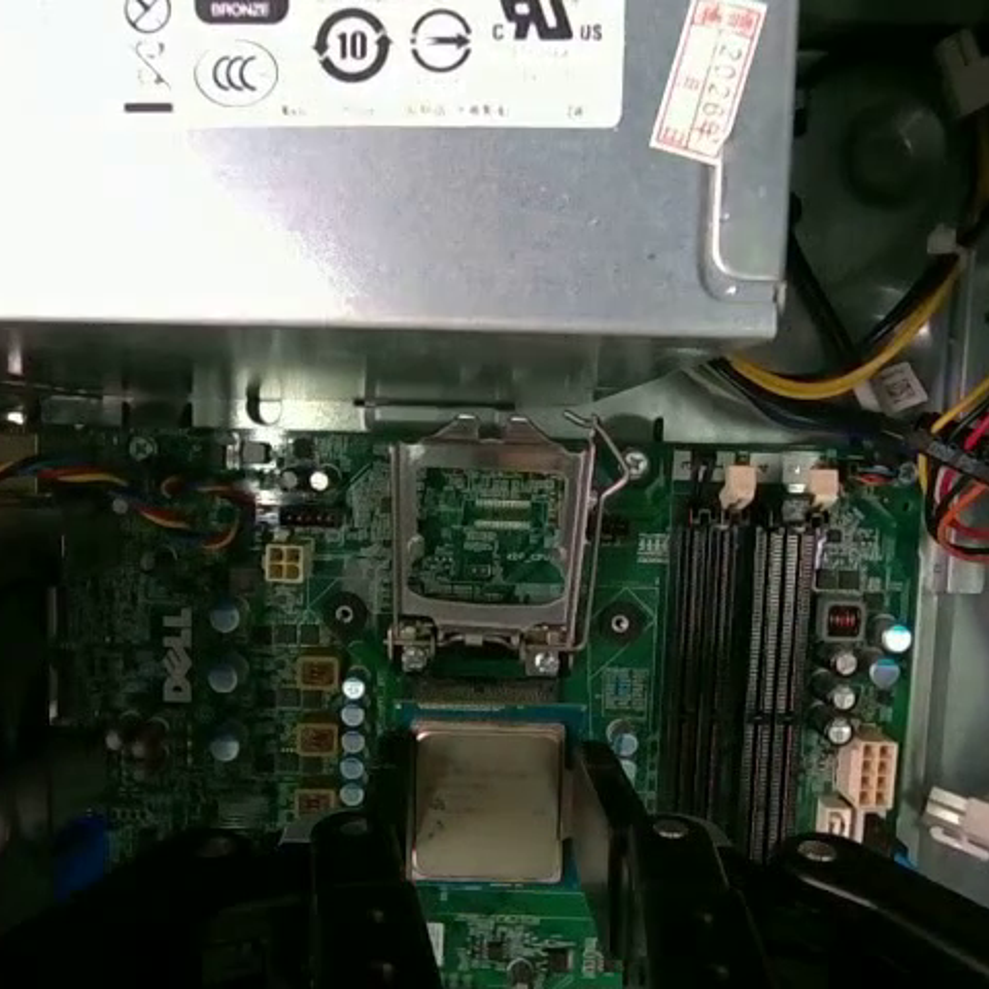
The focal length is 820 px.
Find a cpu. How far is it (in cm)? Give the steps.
Location: (483, 800)
Endpoints: (489, 880), (494, 722)
Apparent span = sqrt((494 - 489)^2 + (880 - 722)^2) = 158 px
Real span: about 3.2 cm
Distance from the camera = focal length * real span / apparent span = 820 * 3.2 / 158 = 16.6 cm
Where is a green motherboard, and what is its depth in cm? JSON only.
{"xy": [219, 621], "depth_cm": 21.7}
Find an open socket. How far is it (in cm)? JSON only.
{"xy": [491, 540], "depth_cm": 22.1}
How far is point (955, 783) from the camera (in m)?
0.24
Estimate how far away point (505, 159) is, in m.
0.08
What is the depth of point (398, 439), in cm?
21.9
